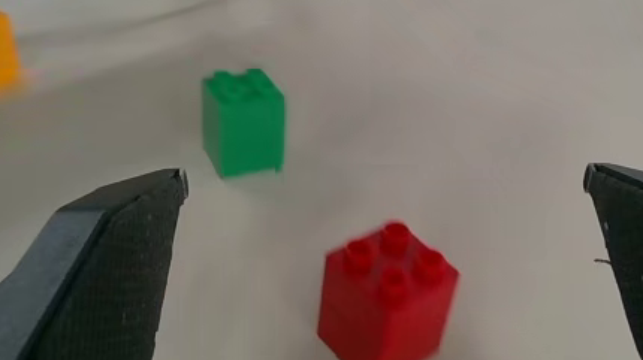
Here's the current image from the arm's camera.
**Question:** Checking: how far is the green cube located at (x=245, y=121) from my camera right now?
**Answer:** About 26.8 cm.

**Question:** Can the hand, opened 9 cm, get around the green cube located at (x=245, y=121)? True or false?
**Answer:** True.

**Question:** What's the red cube located at (x=386, y=302)'s width?
**Answer:** About 4.9 cm.

